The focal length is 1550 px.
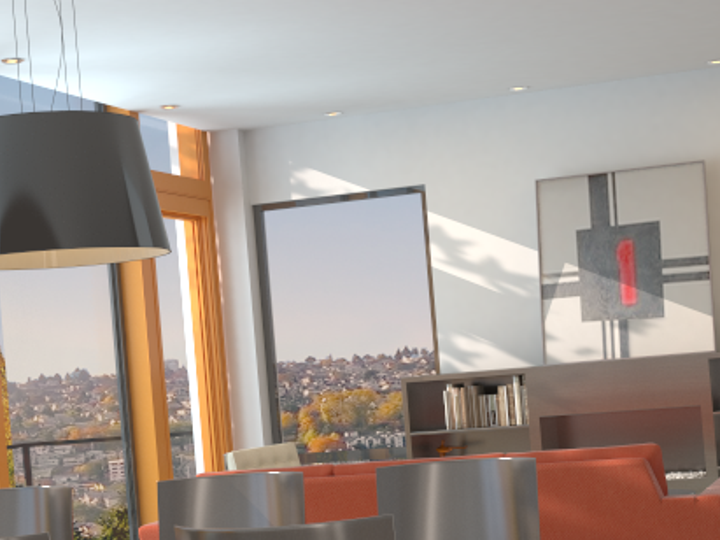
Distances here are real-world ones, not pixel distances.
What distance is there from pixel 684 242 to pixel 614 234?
1.64ft

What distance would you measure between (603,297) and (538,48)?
78.4 inches

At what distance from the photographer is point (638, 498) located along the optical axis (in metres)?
6.18

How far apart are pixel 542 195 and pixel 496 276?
697 millimetres

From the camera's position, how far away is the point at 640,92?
1107 cm

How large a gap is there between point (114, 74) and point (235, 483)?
17.3 feet

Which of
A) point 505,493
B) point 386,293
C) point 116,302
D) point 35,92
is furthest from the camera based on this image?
point 386,293

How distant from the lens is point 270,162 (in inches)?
473

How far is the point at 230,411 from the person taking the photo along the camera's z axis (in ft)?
39.3

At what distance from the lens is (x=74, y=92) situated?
1000cm

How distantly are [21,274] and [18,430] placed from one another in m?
0.97

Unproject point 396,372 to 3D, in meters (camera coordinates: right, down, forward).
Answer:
(0.28, 0.77, 11.69)

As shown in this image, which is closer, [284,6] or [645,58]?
[284,6]

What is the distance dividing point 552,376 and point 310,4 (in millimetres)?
3541

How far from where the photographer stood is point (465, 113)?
1150cm

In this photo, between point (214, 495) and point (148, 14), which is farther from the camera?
point (148, 14)

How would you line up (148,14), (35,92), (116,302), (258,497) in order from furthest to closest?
(116,302) > (35,92) > (148,14) > (258,497)

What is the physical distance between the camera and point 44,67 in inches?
362

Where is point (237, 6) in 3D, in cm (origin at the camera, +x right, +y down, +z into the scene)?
(-62, -134, 805)

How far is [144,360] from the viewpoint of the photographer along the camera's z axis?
422 inches

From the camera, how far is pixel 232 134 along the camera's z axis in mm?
11979

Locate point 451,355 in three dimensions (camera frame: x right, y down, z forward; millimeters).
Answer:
(676, 631, 11479)
